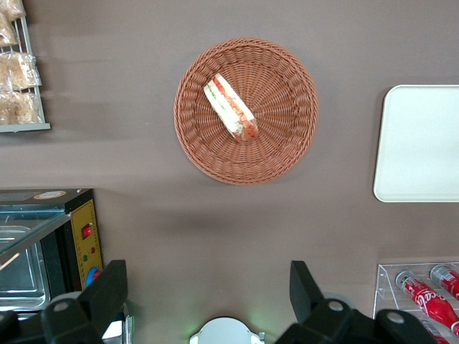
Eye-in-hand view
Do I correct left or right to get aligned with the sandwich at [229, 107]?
right
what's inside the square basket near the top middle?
the basket is round, holding a wrapped sandwich
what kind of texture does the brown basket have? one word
woven
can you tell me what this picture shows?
a top-down view of a grey surface with a wrapped sandwich in a brown basket, a white tray, a small oven, red bottles, a rack of packaged food and dark gripper parts at the bottom.
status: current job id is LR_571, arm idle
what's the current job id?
the current job id is LR_571.
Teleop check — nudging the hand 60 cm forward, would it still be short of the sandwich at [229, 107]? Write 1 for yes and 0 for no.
0
